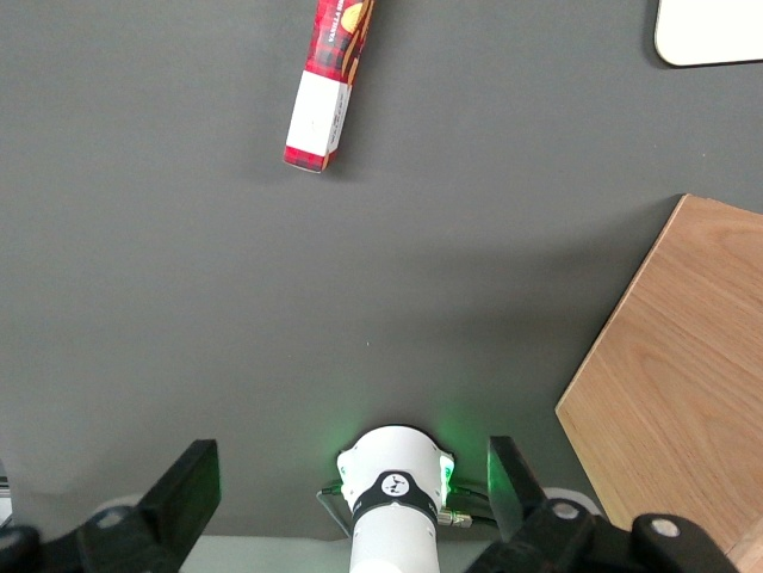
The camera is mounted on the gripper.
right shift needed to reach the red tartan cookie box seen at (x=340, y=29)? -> no
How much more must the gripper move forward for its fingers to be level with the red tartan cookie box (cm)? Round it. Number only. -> 31
